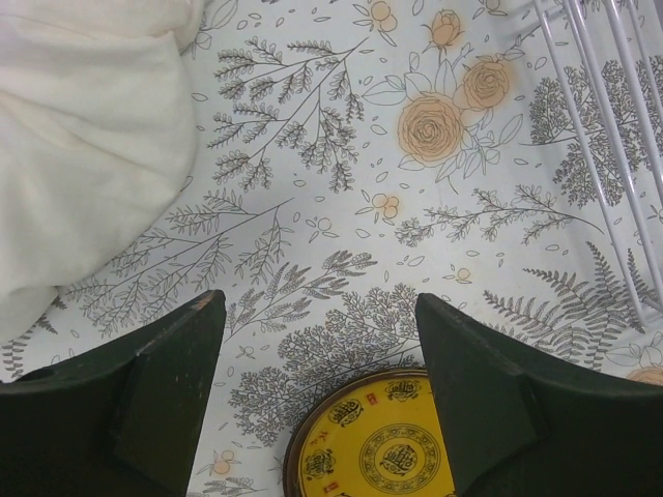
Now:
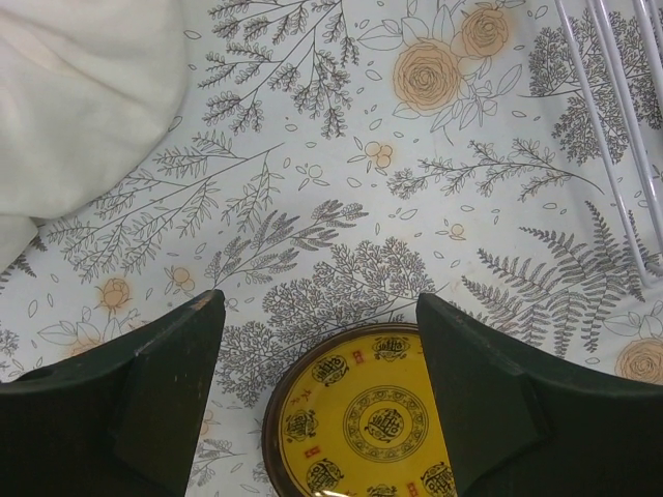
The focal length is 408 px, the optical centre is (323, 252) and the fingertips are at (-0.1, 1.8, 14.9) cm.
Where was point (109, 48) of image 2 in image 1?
[120, 124]
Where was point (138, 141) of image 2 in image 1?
[151, 204]
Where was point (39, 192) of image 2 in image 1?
[59, 261]
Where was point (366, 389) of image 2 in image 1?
[380, 428]
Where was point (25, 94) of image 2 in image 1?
[42, 173]
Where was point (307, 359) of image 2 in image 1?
[324, 405]
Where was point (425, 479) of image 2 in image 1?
out of view
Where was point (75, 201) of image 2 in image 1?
[92, 265]
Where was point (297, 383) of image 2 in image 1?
[315, 426]
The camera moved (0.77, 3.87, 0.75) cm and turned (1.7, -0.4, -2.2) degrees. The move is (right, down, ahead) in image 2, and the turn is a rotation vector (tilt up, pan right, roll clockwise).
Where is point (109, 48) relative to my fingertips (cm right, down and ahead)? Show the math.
In image 1: (120, 124)
Lens distortion: small
Without the rotation = (120, 124) rotated by (-1.7, 0.4, 2.2) degrees = (130, 130)
Disparity in y = 130 - 48 = 82 px
Pixels from centre = 130 - 252 = -122 px
Depth = (focal length × move down - pixels from centre × move ahead) / disparity = (408 × 3.87 - (-122) × 0.75) / 82 = (1578.96 - (-91.5)) / 82 = 1670.46 / 82 = 20.4 cm
Right of the camera ≈ -10.9 cm
Down from the camera ≈ -10.4 cm
Offset = (right, down, depth) - fingertips = (-10.9, -10.4, 20.4) - (-0.1, 1.8, 14.9) = (-10.8, -12.2, 5.5) cm
Would closing now pinch that exact spot? no
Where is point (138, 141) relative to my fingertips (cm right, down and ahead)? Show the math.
In image 1: (151, 204)
Lens distortion: small
Without the rotation = (151, 204) rotated by (-1.7, 0.4, 2.2) degrees = (157, 210)
Disparity in y = 210 - 141 = 69 px
Pixels from centre = 210 - 252 = -42 px
Depth = (focal length × move down - pixels from centre × move ahead) / disparity = (408 × 3.87 - (-42) × 0.75) / 69 = (1578.96 - (-31.5)) / 69 = 1610.46 / 69 = 23.3 cm
Right of the camera = (x - centre x) × depth / focal length = (138 - 323) × 23.3 / 408 = -10.6 cm
Down from the camera = (y - centre y) × depth / focal length = (141 - 252) × 23.3 / 408 = -6.3 cm
Offset = (right, down, depth) - fingertips = (-10.6, -6.3, 23.3) - (-0.1, 1.8, 14.9) = (-10.5, -8.1, 8.4) cm
Would closing now pinch that exact spot? no
